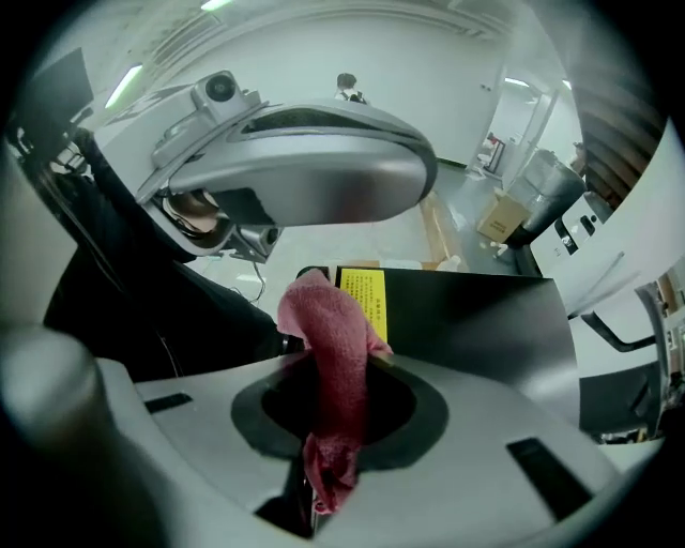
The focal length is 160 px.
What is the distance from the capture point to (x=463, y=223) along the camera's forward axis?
1.605m

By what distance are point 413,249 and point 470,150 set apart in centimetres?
255.5

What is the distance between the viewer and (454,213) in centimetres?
169.5

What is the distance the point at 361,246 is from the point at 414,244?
0.627 m

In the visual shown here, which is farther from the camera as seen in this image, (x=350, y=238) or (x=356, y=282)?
(x=350, y=238)

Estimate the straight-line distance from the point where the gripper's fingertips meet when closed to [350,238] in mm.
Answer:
1792

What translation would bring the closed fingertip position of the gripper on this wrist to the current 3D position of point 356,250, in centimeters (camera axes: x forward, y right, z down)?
(164.1, 18.0, -25.5)

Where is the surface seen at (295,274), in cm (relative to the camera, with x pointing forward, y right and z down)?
(164.0, -46.9, 5.3)

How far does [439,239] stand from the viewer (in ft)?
4.921

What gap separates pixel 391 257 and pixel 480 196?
75.11 inches

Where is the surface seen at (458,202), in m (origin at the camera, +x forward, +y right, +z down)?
(1.815, 1.594, -0.904)

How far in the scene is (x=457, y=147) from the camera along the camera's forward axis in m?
2.120

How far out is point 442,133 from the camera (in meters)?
1.994

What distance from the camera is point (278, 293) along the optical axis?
5.048 ft

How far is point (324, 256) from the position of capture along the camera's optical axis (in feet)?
5.685

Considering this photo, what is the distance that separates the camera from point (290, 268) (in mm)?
1680

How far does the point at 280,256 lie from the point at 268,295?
48.1 cm

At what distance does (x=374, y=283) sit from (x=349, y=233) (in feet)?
5.828

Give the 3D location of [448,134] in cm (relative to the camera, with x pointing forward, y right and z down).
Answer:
(197.5, 185.9, -233.0)

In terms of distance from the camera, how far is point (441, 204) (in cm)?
176.9

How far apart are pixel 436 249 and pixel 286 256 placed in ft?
5.357

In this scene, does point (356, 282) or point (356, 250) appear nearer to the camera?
point (356, 282)
